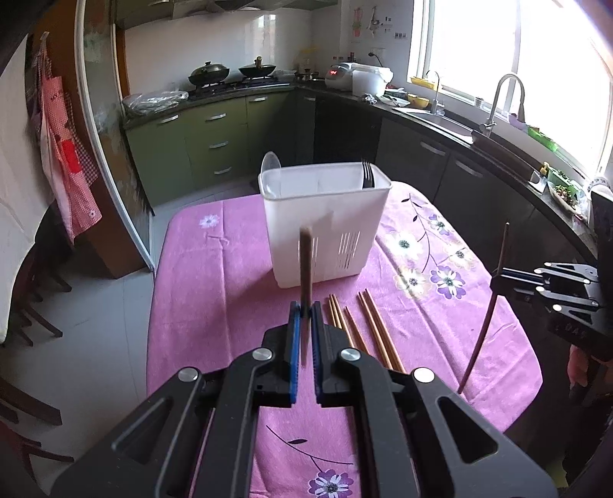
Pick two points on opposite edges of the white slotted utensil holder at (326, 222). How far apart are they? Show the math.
Actual size: about 16.3 cm
Opposite edges: (313, 282), (326, 163)
Size in pixels = sqrt((326 - 313)^2 + (282 - 163)^2) = 120 px
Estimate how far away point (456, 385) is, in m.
0.225
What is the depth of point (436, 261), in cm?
37.7
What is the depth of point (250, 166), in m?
1.787
